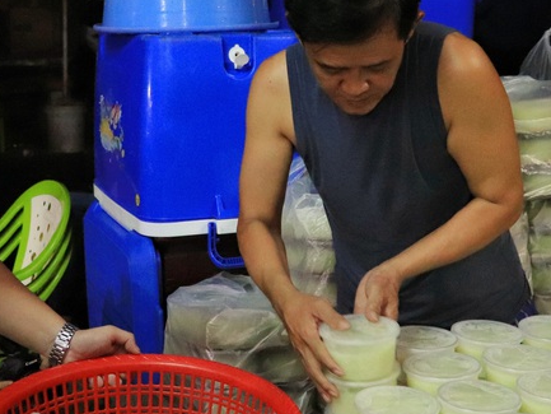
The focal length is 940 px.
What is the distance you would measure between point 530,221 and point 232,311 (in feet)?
3.75

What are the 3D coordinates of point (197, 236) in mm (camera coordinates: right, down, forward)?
(-244, 91, 2950)

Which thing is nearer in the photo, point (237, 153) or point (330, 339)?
point (330, 339)

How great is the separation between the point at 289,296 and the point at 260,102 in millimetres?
433

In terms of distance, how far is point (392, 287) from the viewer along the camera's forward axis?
5.46 feet

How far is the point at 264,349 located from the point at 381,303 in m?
1.09

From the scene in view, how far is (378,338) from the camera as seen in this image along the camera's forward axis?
4.77 feet

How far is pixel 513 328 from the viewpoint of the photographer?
1.68 m

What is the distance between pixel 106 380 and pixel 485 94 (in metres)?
0.87

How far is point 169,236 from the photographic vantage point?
9.44 feet

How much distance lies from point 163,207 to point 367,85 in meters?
1.30

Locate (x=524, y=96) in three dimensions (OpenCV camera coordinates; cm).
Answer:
(81, -36, 304)

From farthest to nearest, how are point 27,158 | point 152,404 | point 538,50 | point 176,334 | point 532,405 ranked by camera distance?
point 27,158 > point 538,50 > point 176,334 > point 152,404 > point 532,405

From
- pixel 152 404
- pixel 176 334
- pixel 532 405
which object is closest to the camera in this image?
pixel 532 405

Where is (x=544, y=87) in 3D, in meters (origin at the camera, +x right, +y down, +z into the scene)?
(0.88, -0.39, 3.09)

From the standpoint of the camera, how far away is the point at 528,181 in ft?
10.1

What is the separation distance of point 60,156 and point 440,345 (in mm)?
2907

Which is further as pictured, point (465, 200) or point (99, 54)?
point (99, 54)

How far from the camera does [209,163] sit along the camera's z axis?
2.87 meters

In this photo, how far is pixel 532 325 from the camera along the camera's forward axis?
5.59ft

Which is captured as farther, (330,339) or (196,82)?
(196,82)

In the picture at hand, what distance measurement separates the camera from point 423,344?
1.60 metres

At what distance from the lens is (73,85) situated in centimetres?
412
